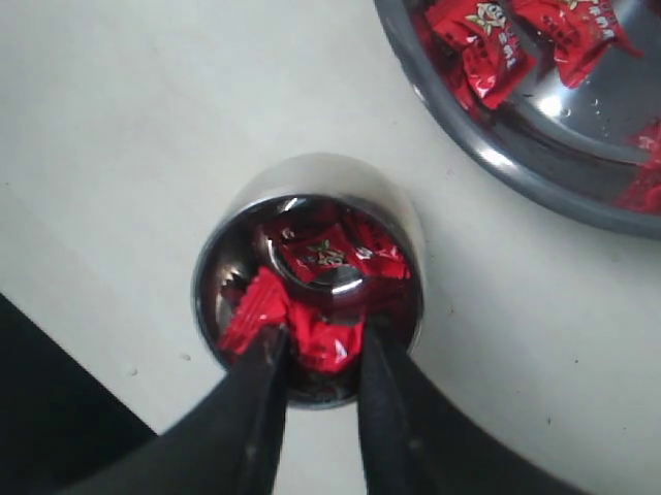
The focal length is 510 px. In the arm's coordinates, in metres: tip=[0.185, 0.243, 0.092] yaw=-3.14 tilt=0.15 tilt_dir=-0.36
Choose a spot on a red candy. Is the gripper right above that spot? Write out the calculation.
Red candy: pixel (328, 338)
Spot straight below the gripper: (326, 360)
Gap right in the picture ≈ 0.000 m
Gap up in the picture ≈ 0.008 m
Picture right, in the arm's axes = (cos(yaw), sin(yaw)) = (cos(-3.14), sin(-3.14)) = (-1.000, -0.002)
Picture up, in the arm's axes = (-sin(yaw), cos(yaw)) = (0.002, -1.000)
Move = gap right × picture right + gap up × picture up = 0.000 × (-1.000, -0.002) + 0.008 × (0.002, -1.000) = (0.000, -0.008) m
New position = tip + move = (0.185, 0.243) + (0.000, -0.008) = (0.185, 0.235) m
Length of the move = √(0.000² + (-0.008)²) = 0.008 m
Lined up (within 0.02 m)? 0.008 < 0.02, so yes
